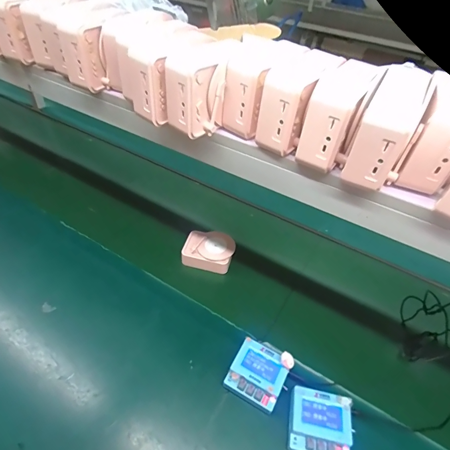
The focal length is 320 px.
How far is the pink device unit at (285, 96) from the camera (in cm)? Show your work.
Endpoints: (308, 50), (271, 151)
True size ≈ 13.4 cm
Size in pixels = √((308 − 271)² + (151 − 50)²) = 108 px
Distance from the camera = focal length × true size ÷ size in pixels = 320 × 13.4 ÷ 108 = 39.7 cm
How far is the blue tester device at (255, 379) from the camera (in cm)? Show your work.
Endpoints: (232, 362), (281, 389)
True size ≈ 11.0 cm
Size in pixels = √((281 − 232)² + (389 − 362)²) = 56 px
Distance from the camera = focal length × true size ÷ size in pixels = 320 × 11.0 ÷ 56 = 62.9 cm
